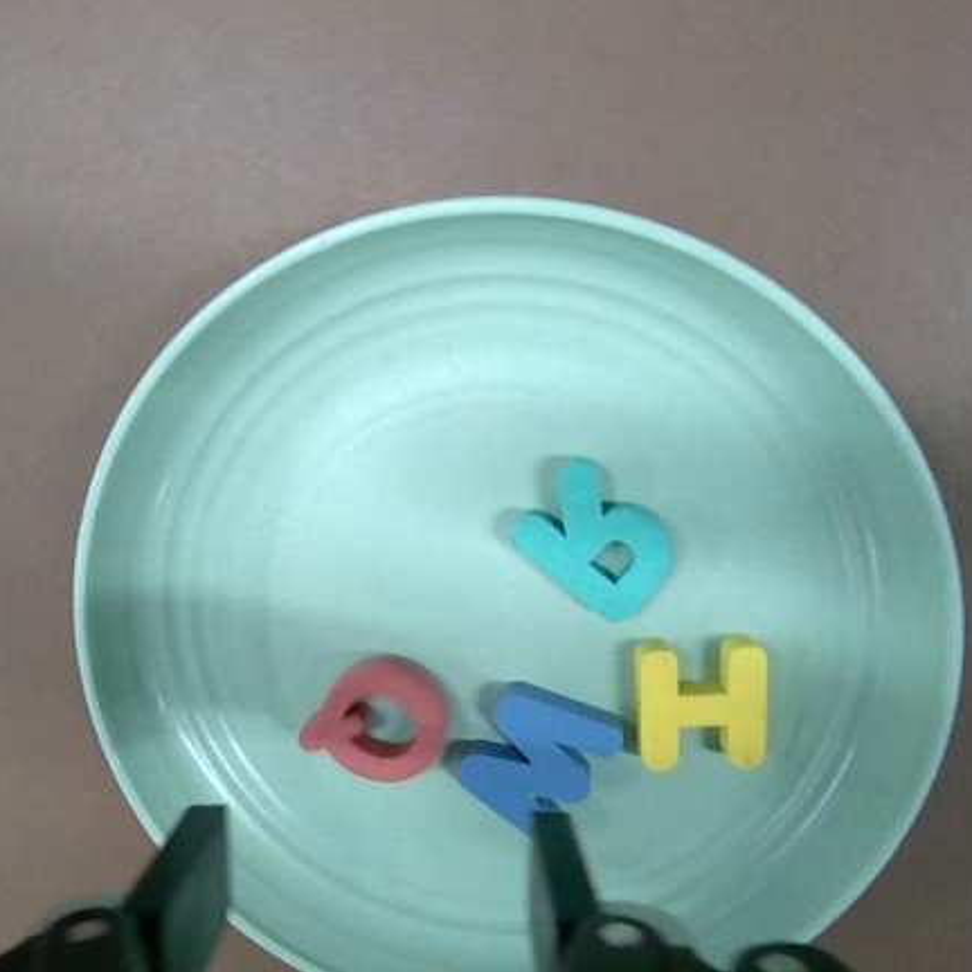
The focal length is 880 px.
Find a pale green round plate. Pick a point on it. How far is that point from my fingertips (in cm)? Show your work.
Where the fingertips would meet: pixel (377, 879), depth: about 16.4 cm
Pale green round plate: pixel (322, 466), depth: about 21.5 cm
Ahead = object depth - fingertip depth = 21.5 - 16.4 = 5.1 cm
Right of the fingertips: about -1.7 cm
Down from the fingertips: about -8.3 cm
Total distance = sqrt(ahead^2 + right^2 + down^2) = sqrt(5.1^2 + (-1.7)^2 + (-8.3)^2) = 9.9 cm
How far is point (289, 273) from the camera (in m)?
0.184
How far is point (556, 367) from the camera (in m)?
0.200
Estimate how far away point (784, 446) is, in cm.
19.3
